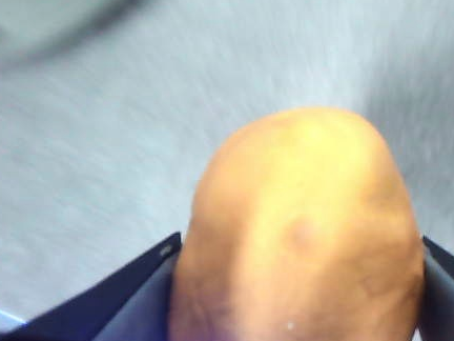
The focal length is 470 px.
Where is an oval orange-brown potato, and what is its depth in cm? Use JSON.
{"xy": [298, 271], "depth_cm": 8.6}
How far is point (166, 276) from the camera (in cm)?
10.3
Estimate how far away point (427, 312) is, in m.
0.105
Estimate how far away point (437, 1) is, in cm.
24.1
